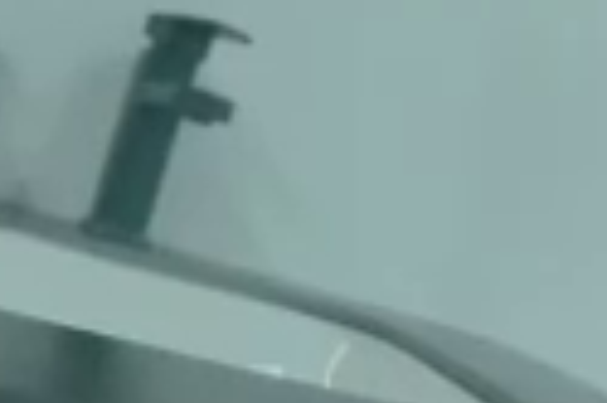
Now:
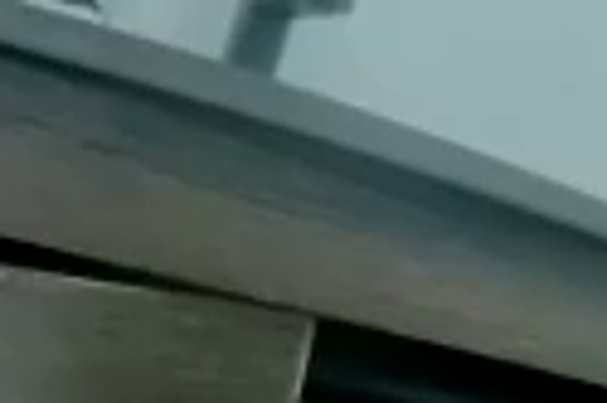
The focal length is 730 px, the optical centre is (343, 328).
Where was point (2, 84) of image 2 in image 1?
out of view
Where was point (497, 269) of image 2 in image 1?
out of view
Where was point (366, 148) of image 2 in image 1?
out of view
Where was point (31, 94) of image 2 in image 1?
out of view
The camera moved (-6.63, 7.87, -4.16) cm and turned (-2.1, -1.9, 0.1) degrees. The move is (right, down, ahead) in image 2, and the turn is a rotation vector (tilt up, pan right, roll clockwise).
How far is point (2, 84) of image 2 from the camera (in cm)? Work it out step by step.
Match in image 1: out of view, so can't triangulate
Depth ≈ 19.3 cm
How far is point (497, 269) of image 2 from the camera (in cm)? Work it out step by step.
Match in image 1: out of view, so can't triangulate
Depth ≈ 25.5 cm
